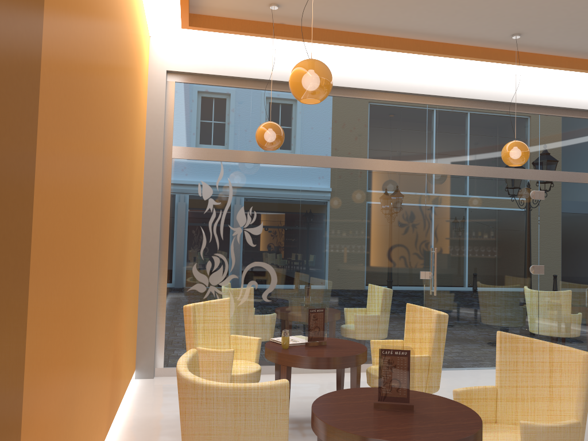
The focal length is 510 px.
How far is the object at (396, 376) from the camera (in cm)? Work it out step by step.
Edges: (396, 349), (393, 410)
Real size ≈ 32.3 cm
Size in the image = √((396 − 393)² + (410 − 349)²) = 61 px
Depth = focal length × real size ÷ size in the image = 510 × 32.3 ÷ 61 = 270.0 cm
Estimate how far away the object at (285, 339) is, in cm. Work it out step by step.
Edges: (285, 329), (285, 349)
Real size ≈ 16.5 cm
Size in the image = 349 − 329 = 20 px
Depth = focal length × real size ÷ size in the image = 510 × 16.5 ÷ 20 = 420.8 cm
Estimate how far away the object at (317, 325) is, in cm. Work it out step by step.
Edges: (316, 308), (315, 346)
Real size ≈ 32.3 cm
Size in the image = √((316 − 315)² + (346 − 308)²) = 38 px
Depth = focal length × real size ÷ size in the image = 510 × 32.3 ÷ 38 = 433.5 cm
